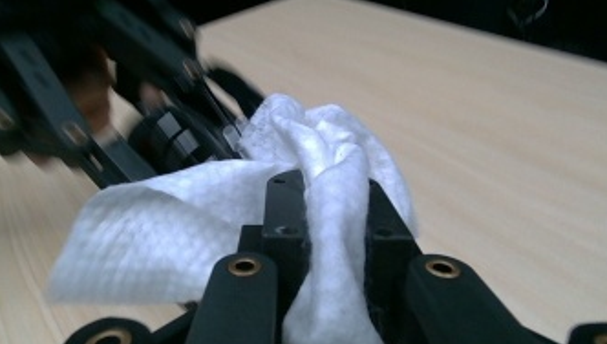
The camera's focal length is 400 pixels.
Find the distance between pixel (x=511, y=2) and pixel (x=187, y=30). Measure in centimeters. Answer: roughly 166.8 centimeters
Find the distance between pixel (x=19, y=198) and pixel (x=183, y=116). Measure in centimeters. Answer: roughly 23.8 centimeters
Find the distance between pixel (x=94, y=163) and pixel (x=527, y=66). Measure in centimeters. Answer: roughly 44.2 centimeters
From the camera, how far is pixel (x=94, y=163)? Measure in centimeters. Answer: roughly 13.2 centimeters
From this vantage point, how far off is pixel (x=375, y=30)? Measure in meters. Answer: roughly 0.524 meters
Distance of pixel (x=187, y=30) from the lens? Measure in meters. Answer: roughly 0.166 meters
